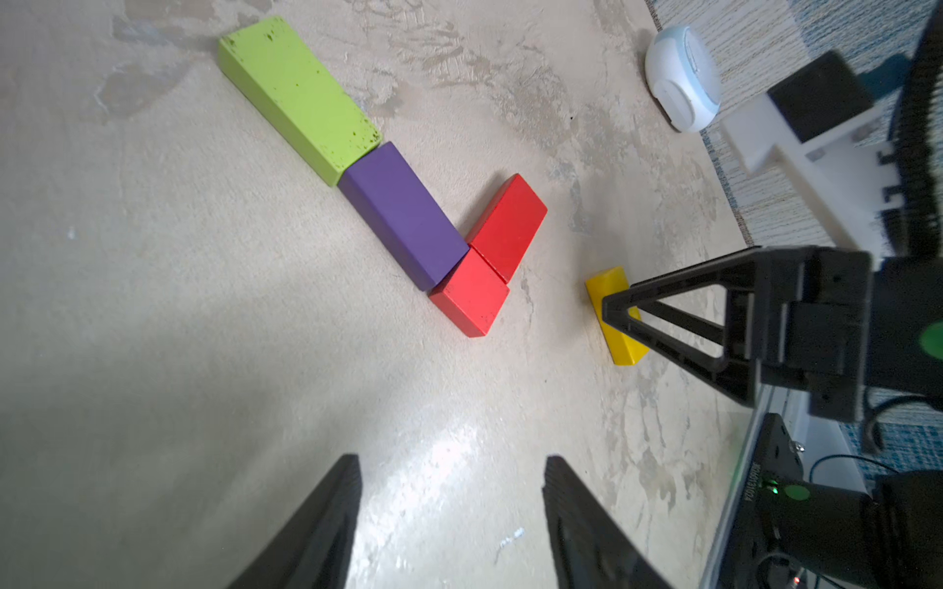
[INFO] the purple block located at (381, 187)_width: 3.1 cm
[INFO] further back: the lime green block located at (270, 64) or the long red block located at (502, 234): the long red block
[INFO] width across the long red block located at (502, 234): 3.2 cm
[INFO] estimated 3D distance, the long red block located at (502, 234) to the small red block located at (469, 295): 4.2 cm
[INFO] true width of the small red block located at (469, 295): 3.1 cm
